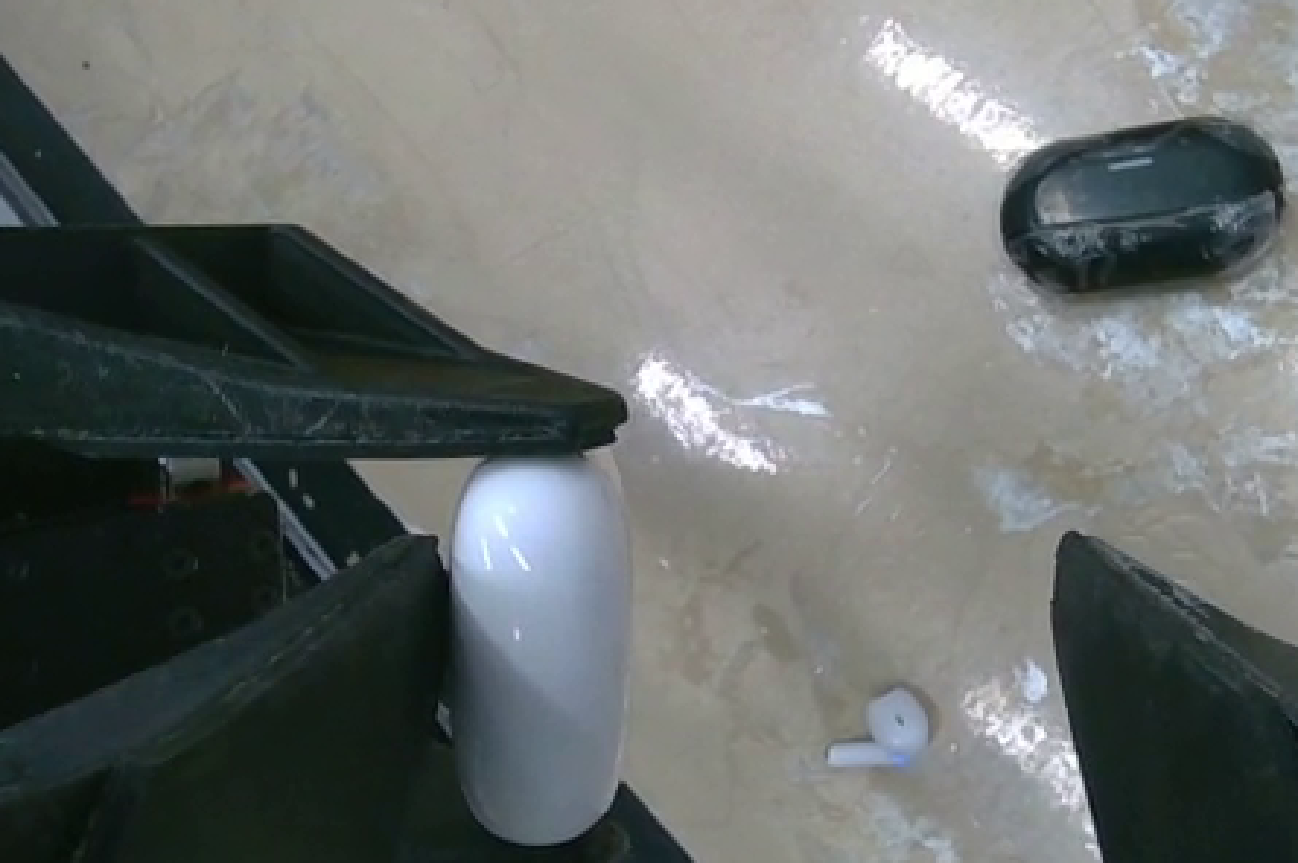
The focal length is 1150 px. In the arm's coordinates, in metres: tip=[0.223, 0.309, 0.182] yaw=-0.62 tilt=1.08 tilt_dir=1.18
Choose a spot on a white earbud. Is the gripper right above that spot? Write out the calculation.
White earbud: pixel (882, 730)
Spot straight below the gripper: (1011, 579)
Error right in the image ~ -0.034 m
Error up in the image ~ -0.039 m
Image right, in the arm's axes = (cos(yaw), sin(yaw)) = (cos(-0.62), sin(-0.62)) = (0.814, -0.581)
Image up, in the arm's axes = (-sin(yaw), cos(yaw)) = (0.581, 0.814)
Move = error right * image right + error up * image up = -0.034 * (0.814, -0.581) + (-0.039) * (0.581, 0.814) = (-0.050, -0.012) m
Target = tip + move = (0.223, 0.309) + (-0.050, -0.012) = (0.173, 0.297) m
Length of the move = sqrt((-0.050)**2 + (-0.012)**2) = 0.051 m
Lined up (within 0.02 m)? 0.051 >= 0.02, so no
